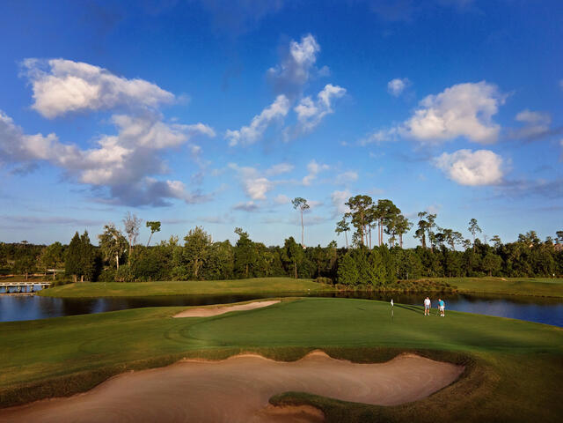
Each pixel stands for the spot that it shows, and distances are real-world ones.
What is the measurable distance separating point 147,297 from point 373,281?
47724 mm

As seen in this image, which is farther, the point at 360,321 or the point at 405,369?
the point at 360,321

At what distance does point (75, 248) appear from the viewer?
78062mm

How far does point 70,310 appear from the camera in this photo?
46.1 meters

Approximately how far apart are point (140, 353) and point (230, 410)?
7.43m

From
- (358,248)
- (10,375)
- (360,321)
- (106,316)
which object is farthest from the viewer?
(358,248)

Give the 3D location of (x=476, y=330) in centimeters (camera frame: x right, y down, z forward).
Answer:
(1240, 753, 1997)

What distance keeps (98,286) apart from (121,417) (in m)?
64.2

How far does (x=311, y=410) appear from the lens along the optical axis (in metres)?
9.43

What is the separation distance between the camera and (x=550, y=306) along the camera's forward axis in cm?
4878

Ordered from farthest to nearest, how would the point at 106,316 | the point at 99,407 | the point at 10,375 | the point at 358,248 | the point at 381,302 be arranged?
the point at 358,248, the point at 381,302, the point at 106,316, the point at 10,375, the point at 99,407

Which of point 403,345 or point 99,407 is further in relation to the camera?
point 403,345

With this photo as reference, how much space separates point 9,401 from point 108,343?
702 centimetres

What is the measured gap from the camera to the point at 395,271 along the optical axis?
74938 mm

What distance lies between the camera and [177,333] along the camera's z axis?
1975 cm

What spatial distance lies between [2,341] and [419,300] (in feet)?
184

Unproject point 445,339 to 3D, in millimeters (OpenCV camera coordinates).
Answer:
(9151, 7139, 17500)

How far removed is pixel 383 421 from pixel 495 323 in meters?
18.3

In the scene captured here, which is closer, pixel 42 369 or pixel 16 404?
pixel 16 404

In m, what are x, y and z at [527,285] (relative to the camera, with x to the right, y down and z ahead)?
(51.23, 15.31, 65.38)

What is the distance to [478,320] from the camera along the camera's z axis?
2341 cm

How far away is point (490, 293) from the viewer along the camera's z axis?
66.0m

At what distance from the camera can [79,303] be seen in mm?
52812
